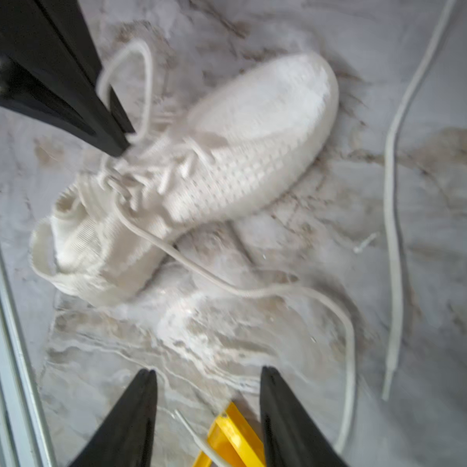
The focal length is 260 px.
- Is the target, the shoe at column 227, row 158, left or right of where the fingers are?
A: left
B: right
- B: right
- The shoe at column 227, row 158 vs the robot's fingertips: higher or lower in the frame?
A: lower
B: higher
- B: higher
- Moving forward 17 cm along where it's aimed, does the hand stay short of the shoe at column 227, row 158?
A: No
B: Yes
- A: No
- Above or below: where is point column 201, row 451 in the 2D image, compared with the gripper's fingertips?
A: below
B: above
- A: below
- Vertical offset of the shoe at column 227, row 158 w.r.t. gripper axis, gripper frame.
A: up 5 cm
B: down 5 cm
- A: up 5 cm
